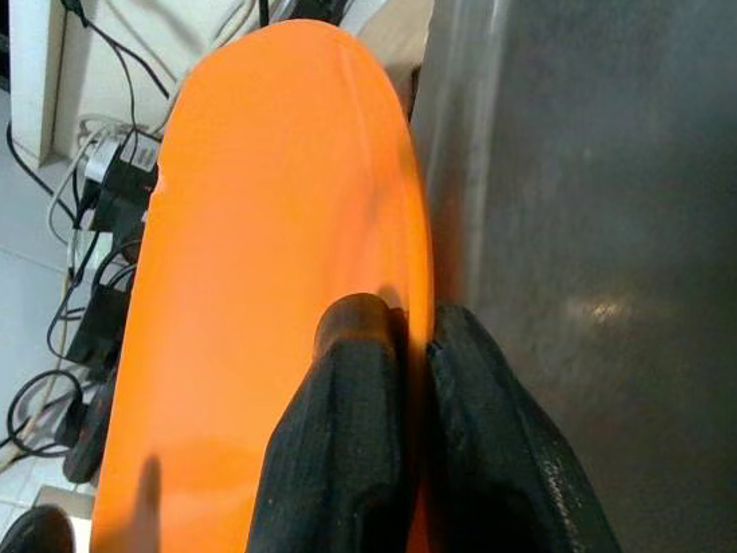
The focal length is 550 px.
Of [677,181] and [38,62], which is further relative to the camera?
[38,62]

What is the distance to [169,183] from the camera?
24.7cm

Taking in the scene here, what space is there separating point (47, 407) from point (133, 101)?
0.384 m

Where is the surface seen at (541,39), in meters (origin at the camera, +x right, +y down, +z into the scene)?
(0.059, -0.081, 0.184)

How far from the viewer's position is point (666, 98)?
0.205m

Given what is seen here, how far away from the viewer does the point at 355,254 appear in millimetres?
154

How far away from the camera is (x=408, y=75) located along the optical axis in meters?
0.209

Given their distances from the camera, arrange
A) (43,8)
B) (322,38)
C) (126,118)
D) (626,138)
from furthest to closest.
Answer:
(126,118) → (43,8) → (626,138) → (322,38)

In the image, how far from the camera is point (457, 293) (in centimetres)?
13.3

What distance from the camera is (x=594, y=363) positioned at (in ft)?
0.467

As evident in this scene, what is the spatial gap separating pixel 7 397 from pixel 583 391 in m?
0.714

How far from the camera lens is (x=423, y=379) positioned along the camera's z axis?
0.256 ft

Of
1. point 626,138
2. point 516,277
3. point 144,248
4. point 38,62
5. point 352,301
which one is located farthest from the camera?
point 38,62

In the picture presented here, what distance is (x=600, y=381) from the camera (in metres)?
0.141

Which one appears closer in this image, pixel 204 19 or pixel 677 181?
pixel 677 181

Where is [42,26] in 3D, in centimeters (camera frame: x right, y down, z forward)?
(-30.5, -23.4, 48.9)

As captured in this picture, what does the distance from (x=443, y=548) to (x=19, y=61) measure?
0.655 metres

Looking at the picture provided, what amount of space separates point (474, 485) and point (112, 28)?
569 mm

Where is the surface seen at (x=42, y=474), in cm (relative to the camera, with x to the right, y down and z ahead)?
(-39.6, 24.0, 63.6)

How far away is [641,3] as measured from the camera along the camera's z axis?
0.673 ft

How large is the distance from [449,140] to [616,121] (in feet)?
0.227

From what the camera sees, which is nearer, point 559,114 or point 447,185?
point 447,185

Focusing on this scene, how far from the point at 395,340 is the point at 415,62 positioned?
0.522 feet
